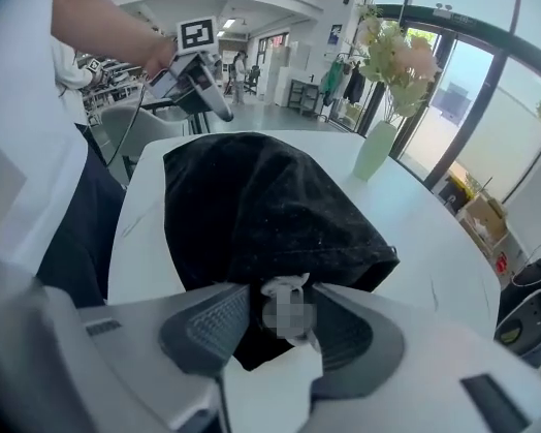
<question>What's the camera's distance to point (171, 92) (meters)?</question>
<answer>approximately 0.205 m</answer>
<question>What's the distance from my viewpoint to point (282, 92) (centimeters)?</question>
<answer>approximately 318.7 cm</answer>
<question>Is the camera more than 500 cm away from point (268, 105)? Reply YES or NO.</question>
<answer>NO</answer>
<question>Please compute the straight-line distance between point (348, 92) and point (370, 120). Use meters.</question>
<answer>approximately 0.668 m</answer>
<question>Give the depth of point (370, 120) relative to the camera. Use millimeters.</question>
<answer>approximately 2289 mm</answer>
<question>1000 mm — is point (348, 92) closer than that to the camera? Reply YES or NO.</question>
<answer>NO</answer>
